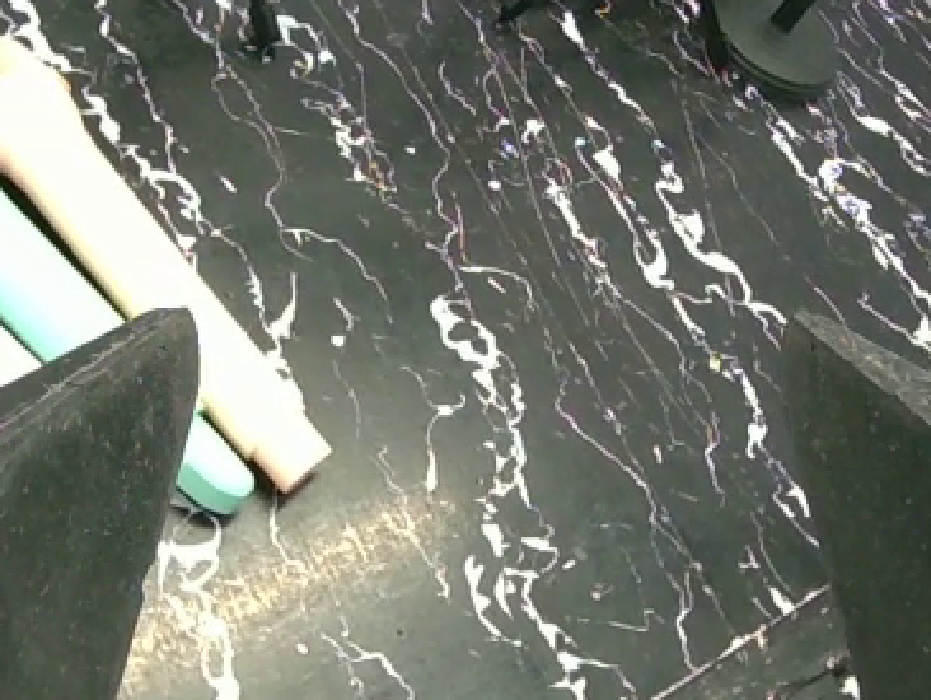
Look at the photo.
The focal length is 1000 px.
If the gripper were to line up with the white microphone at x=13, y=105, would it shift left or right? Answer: Left
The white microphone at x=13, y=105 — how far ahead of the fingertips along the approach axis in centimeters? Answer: Around 21.7 cm
